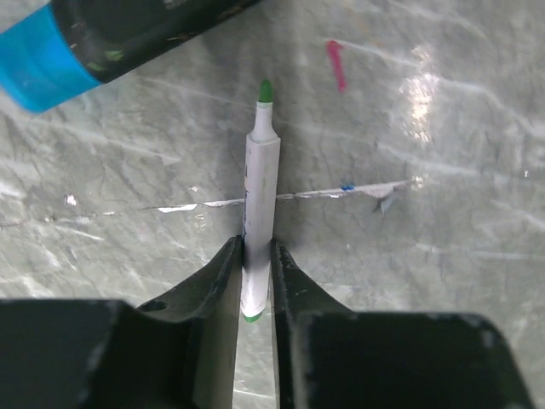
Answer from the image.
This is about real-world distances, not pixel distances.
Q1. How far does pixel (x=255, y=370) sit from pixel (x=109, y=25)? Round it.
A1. 19 centimeters

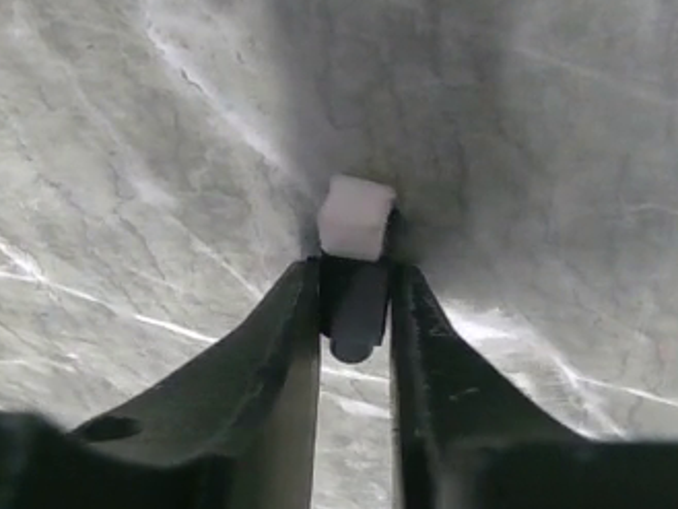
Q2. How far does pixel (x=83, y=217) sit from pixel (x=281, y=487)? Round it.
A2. 8 centimeters

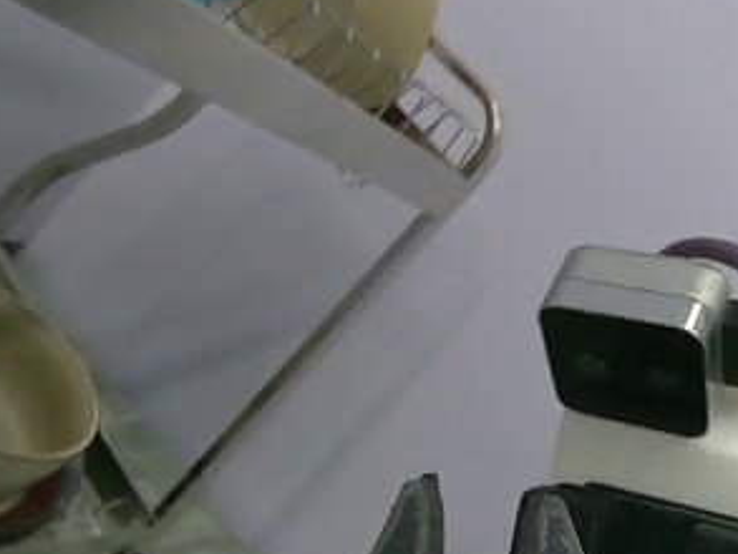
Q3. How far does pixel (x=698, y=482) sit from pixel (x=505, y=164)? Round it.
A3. 63 centimeters

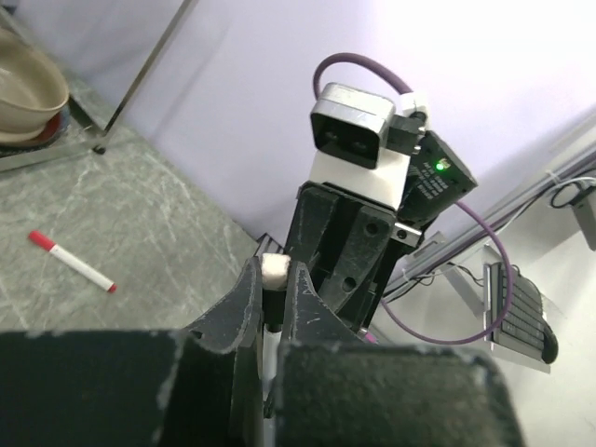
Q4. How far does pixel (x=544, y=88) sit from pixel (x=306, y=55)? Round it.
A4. 45 centimeters

